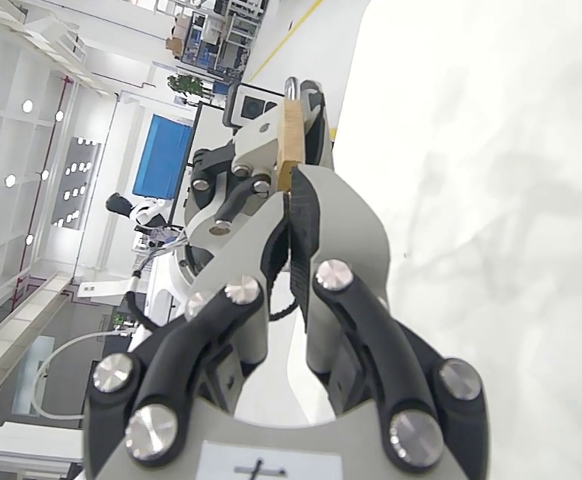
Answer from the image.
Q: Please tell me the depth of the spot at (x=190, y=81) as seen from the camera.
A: 5.63 meters.
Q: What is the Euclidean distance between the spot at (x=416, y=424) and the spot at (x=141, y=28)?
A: 5.61 meters.
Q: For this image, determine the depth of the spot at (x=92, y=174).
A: 6.03 meters.
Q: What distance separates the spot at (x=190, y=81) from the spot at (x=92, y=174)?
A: 2.42 meters.
